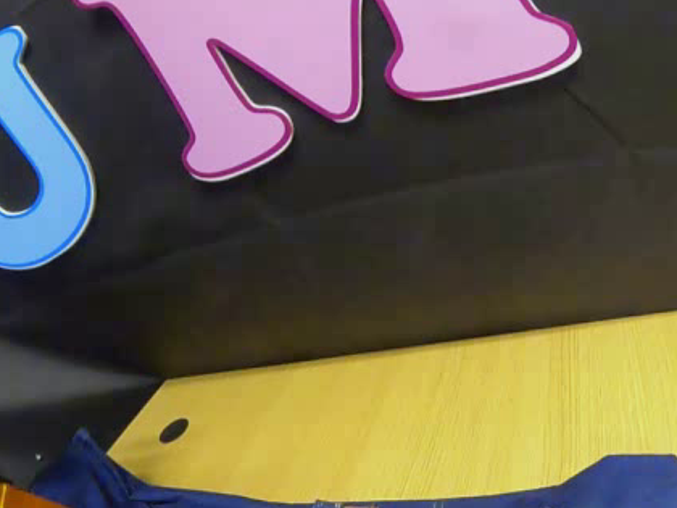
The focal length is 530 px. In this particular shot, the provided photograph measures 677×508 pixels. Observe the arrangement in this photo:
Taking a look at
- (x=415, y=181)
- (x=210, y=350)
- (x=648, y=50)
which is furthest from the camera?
(x=210, y=350)

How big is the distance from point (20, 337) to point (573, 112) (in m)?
0.913

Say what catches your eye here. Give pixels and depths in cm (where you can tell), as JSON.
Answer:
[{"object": "cuffs", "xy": [97, 489]}, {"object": "black cloth wall", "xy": [468, 200], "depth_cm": 47.0}]

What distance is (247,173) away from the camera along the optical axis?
510 millimetres

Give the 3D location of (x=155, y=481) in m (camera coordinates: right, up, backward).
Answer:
(-0.258, -0.336, -0.606)

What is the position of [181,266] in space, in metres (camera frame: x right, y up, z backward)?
(-0.192, -0.012, -0.615)

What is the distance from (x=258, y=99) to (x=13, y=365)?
765 mm

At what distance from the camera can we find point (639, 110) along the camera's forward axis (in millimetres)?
363

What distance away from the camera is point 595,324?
0.527 metres

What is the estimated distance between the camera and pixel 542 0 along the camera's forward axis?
335mm

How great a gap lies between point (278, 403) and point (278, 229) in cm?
27.6

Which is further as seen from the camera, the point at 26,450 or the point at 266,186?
the point at 26,450

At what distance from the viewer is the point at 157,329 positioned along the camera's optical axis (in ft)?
2.328

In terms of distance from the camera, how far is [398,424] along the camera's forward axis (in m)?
0.516

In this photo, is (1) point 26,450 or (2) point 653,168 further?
(1) point 26,450

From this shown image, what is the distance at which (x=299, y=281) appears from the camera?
1.937 ft

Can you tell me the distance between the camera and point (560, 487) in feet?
1.067

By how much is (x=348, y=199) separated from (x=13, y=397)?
0.849 meters
